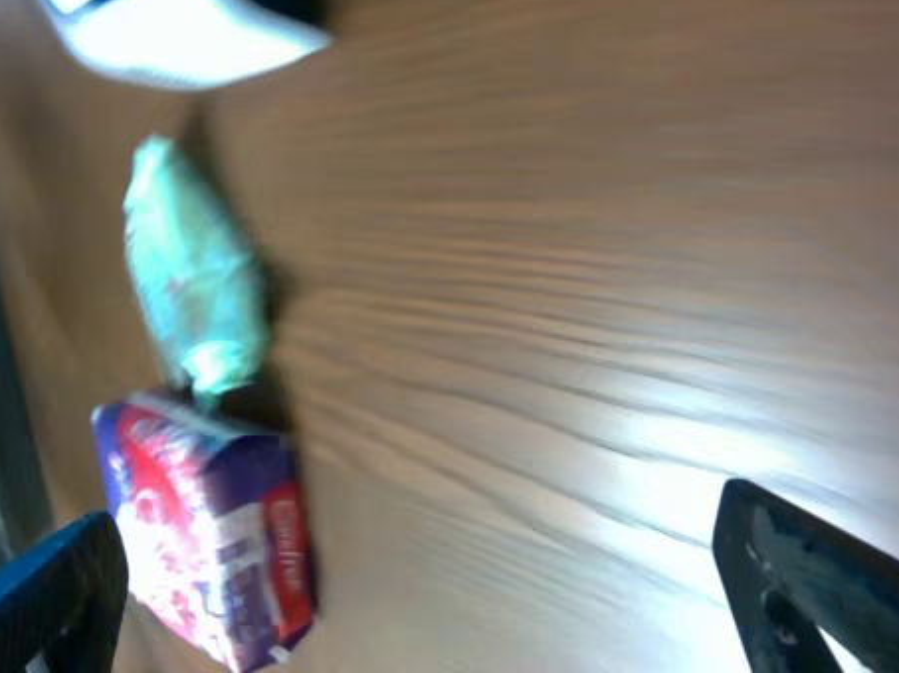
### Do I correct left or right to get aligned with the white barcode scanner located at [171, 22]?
Left

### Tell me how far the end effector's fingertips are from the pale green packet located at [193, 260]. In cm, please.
24 centimeters

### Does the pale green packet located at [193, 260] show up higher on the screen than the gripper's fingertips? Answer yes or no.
Yes

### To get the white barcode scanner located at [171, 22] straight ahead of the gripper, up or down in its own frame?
Up

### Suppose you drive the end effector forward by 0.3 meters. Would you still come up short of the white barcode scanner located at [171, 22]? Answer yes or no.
No

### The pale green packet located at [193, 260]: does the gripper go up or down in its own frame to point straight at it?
Down

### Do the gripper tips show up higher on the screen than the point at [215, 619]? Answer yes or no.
Yes

